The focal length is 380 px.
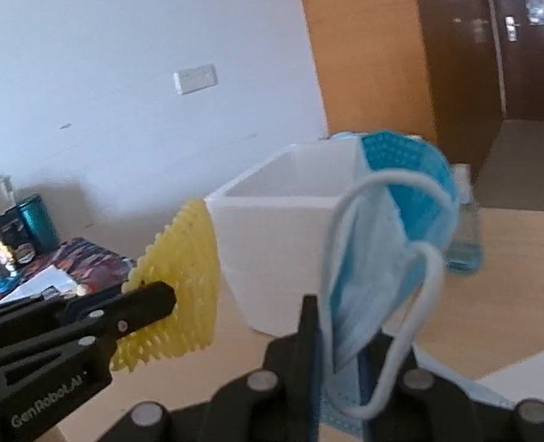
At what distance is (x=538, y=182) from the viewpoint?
1.978 metres

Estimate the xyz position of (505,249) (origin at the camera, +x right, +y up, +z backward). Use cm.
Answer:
(28.7, -3.8, -40.5)

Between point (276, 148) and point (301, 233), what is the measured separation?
1396mm

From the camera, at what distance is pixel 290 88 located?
1.680 m

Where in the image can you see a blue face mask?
(374,246)

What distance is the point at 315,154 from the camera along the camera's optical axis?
44.7 centimetres

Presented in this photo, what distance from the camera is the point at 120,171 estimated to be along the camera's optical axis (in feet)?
3.709

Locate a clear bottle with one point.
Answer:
(464, 233)

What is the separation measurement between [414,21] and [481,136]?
4.398 feet

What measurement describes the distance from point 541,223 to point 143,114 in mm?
1143

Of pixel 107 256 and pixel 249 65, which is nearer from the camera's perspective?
pixel 107 256

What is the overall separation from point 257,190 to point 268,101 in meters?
1.273

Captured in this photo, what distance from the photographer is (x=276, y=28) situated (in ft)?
5.127

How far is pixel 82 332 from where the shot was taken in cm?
13.6

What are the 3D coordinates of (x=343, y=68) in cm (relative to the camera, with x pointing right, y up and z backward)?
(32.7, 73.9, -170.9)

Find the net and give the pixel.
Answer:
[182,283]

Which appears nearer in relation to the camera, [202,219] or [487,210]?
[202,219]

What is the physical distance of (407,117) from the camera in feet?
5.330

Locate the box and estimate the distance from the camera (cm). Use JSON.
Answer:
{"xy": [275, 221], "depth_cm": 30.8}

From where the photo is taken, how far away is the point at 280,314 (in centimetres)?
36.9

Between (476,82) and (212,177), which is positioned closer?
(212,177)
